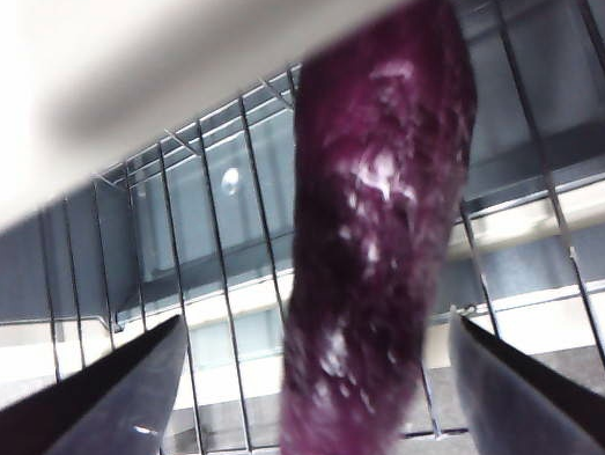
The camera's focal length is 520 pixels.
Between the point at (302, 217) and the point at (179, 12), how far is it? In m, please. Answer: 0.058m.
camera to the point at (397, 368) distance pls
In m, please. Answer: 0.120m.
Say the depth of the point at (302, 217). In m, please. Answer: 0.126m.
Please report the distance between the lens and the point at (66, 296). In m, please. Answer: 0.265m.
